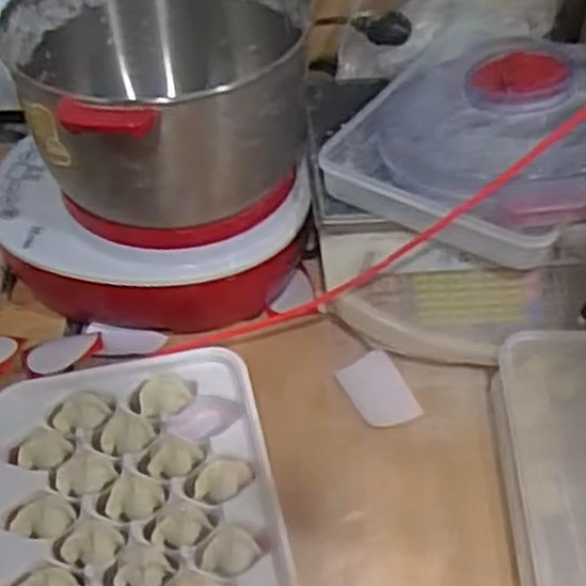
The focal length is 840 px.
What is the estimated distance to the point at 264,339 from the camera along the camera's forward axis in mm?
787

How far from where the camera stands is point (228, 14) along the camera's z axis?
806 mm

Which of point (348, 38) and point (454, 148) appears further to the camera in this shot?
point (348, 38)

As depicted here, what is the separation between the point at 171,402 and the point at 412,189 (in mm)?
275

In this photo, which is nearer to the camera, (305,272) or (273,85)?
(273,85)

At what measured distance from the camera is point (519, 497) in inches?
24.20

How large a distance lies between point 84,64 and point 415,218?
0.336 m

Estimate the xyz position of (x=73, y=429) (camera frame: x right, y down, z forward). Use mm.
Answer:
(-186, 115, 704)

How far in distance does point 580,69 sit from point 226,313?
0.375m

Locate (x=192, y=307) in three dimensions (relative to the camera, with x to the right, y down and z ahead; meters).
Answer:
(-0.089, 0.014, 0.751)

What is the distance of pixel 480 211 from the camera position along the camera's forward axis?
0.657 meters

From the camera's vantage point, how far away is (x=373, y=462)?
69.9 cm

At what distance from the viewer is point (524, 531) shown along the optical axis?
59.8 centimetres

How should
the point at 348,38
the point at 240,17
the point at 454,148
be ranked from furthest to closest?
the point at 348,38, the point at 240,17, the point at 454,148

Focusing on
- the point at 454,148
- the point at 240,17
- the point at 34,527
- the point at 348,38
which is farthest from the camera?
the point at 348,38

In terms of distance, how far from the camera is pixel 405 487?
0.681 meters

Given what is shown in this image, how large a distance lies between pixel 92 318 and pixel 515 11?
0.527m

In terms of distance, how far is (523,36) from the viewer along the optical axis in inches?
34.53

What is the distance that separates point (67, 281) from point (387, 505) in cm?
33.8

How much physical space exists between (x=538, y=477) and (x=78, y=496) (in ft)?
1.159

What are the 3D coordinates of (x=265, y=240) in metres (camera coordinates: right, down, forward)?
(-0.024, -0.045, 0.737)

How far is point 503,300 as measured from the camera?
72.8cm
